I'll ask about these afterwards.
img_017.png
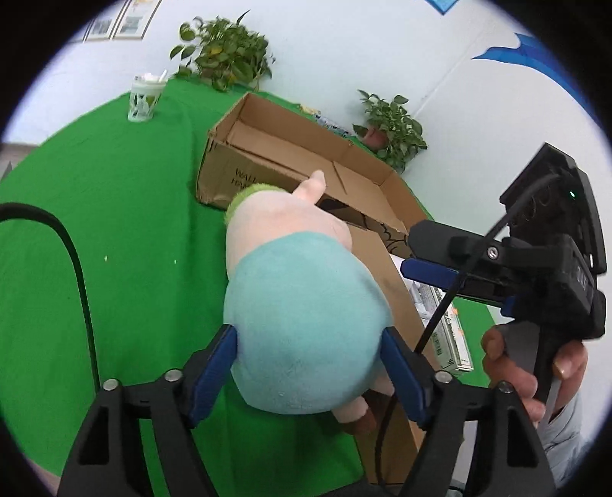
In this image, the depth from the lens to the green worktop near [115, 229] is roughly 16.9 cm.
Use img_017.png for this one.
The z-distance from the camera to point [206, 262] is 20.6 cm.
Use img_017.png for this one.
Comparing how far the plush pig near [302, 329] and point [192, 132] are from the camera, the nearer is the plush pig near [302, 329].
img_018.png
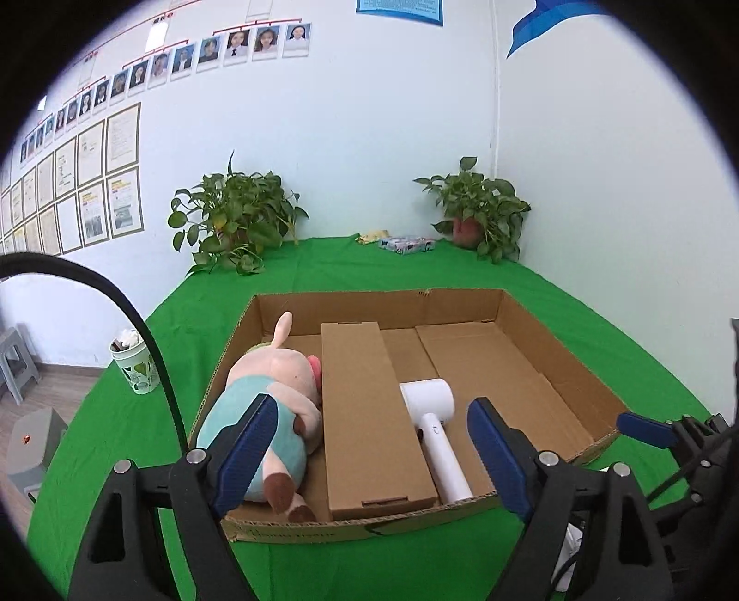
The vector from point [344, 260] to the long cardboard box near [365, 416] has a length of 70.3 cm.
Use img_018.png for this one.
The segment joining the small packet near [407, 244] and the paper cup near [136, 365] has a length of 90.6 cm.
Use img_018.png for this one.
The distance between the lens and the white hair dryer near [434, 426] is 27.8 cm.
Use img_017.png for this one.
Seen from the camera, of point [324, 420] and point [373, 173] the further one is point [373, 173].
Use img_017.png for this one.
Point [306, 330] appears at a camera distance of 10.3 cm.
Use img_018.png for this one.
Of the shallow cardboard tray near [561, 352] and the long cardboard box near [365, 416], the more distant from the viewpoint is the shallow cardboard tray.
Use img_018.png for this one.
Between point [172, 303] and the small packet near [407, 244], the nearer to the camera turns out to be point [172, 303].
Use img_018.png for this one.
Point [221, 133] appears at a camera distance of 90.1 cm.
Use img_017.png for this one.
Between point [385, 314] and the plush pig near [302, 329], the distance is 4.7 cm.
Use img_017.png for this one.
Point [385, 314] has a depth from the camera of 12.0 cm.
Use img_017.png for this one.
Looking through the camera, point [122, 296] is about 14.3 cm away.
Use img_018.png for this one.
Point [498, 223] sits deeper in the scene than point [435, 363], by 48.8 cm.
